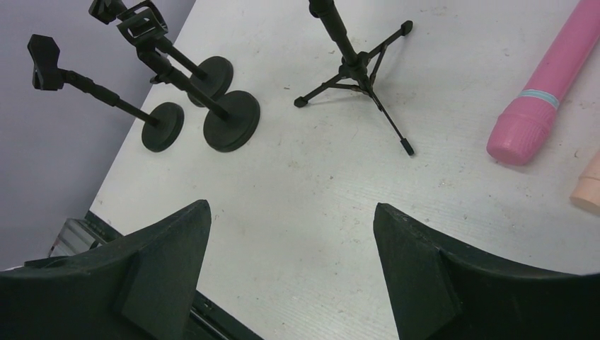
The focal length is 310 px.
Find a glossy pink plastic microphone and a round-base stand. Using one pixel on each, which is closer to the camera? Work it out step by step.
Glossy pink plastic microphone: at (526, 120), depth ≈ 28.8 cm
Round-base stand: at (228, 134), depth ≈ 51.9 cm
Compare the depths: 28.8 < 51.9
Closer to the camera: glossy pink plastic microphone
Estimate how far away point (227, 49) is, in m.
0.63
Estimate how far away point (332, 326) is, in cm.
35.0
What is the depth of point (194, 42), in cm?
69.8
